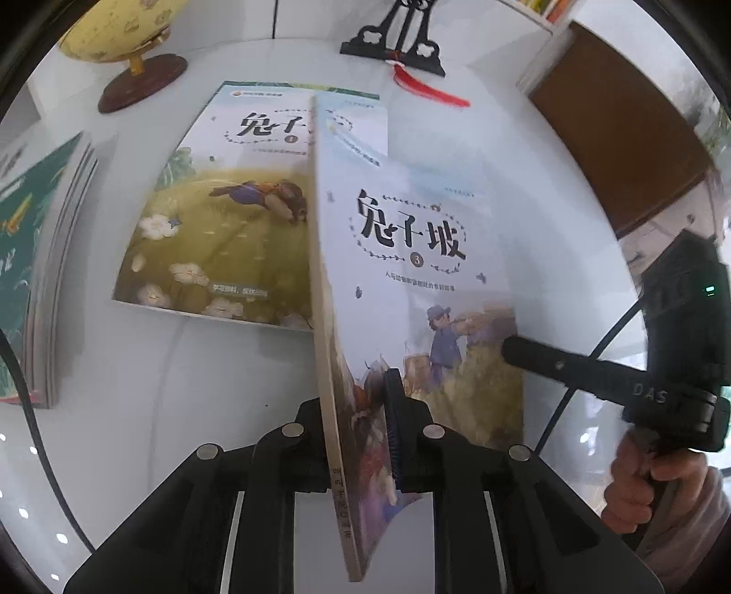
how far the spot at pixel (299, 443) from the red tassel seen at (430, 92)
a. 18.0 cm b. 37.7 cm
b
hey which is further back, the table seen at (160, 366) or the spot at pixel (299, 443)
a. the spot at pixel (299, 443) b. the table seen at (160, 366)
b
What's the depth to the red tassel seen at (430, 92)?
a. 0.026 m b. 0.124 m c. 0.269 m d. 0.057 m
c
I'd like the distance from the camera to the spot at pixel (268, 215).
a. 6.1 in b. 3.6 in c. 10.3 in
a
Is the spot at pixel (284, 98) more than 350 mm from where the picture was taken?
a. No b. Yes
a
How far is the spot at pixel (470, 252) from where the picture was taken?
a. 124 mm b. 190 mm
b
